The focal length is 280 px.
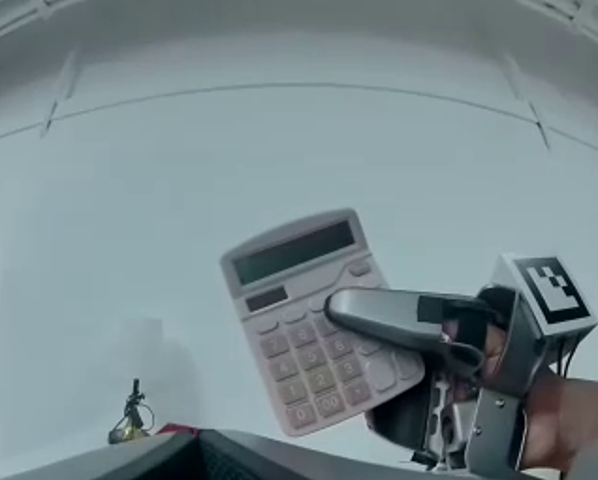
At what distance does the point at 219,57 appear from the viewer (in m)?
1.323

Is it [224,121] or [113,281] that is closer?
[113,281]

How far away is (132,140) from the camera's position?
109.7 cm

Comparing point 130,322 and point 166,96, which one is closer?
point 130,322

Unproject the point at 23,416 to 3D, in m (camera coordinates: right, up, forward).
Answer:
(-1.007, -0.666, 0.594)

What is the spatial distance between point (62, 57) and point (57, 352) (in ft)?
6.199

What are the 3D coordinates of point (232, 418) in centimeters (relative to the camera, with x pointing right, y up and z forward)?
(-17.1, -54.1, 74.4)

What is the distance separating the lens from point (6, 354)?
0.672 meters

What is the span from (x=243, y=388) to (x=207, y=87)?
4.164 feet

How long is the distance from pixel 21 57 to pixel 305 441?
295.2 centimetres

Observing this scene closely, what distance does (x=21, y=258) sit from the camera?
83.8cm

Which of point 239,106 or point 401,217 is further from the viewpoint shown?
point 239,106

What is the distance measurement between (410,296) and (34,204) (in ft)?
4.844

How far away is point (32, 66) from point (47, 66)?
191 millimetres

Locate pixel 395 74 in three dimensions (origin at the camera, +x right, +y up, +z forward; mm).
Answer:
(489, 771, 1356)

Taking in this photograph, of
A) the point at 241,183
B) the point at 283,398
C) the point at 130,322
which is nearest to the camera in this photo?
the point at 283,398

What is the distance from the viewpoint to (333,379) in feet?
0.621

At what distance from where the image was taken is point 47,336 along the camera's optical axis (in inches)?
29.06

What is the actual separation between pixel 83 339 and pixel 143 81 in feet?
4.191

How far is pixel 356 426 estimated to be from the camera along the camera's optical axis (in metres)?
0.785

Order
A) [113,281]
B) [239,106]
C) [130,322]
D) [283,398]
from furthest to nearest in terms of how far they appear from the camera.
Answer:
1. [239,106]
2. [113,281]
3. [130,322]
4. [283,398]

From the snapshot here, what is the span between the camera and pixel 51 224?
91.2cm

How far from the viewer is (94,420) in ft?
2.159
